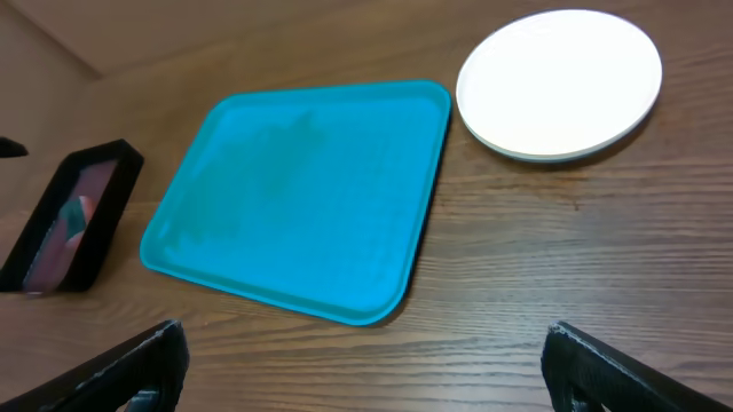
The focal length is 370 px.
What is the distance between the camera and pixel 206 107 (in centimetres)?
67.0

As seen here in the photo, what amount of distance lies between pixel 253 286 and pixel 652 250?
1.278ft

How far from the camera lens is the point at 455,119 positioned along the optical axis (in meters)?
0.434

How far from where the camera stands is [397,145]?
44.7 centimetres

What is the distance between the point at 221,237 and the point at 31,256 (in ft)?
1.359

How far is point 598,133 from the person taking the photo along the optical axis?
345 mm

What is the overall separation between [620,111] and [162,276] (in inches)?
22.54

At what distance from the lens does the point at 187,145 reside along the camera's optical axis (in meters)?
0.634

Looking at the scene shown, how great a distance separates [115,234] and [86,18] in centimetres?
52.5

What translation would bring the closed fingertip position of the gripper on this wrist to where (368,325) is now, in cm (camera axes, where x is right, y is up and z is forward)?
(0.5, -8.2, 26.4)

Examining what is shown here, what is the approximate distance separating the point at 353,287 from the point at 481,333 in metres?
0.131

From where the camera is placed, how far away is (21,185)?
2.719ft

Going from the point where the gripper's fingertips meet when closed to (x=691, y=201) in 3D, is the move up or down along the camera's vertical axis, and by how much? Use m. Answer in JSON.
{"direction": "up", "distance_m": 0.037}

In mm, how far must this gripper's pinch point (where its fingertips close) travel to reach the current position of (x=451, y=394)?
252

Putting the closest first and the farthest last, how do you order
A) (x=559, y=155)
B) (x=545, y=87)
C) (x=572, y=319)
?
1. (x=572, y=319)
2. (x=559, y=155)
3. (x=545, y=87)

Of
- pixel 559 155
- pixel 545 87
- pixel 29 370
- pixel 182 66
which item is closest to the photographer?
pixel 559 155

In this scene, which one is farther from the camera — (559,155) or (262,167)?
(262,167)

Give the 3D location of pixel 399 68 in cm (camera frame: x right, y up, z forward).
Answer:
(5.0, 19.0, 51.5)

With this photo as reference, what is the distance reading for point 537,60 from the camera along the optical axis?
1.348ft

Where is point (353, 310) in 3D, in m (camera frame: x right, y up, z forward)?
(-0.010, -0.105, 0.369)

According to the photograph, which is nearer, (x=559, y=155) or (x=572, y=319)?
(x=572, y=319)

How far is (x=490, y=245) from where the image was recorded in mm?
349

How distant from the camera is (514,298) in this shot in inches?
12.56

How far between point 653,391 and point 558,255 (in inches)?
11.35

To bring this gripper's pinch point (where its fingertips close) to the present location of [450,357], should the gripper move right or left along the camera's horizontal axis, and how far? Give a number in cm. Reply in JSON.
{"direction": "right", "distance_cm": 7.5}

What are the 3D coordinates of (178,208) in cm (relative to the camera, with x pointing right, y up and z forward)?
(-27.8, -0.7, 55.6)

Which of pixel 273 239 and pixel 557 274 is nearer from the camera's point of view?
pixel 557 274
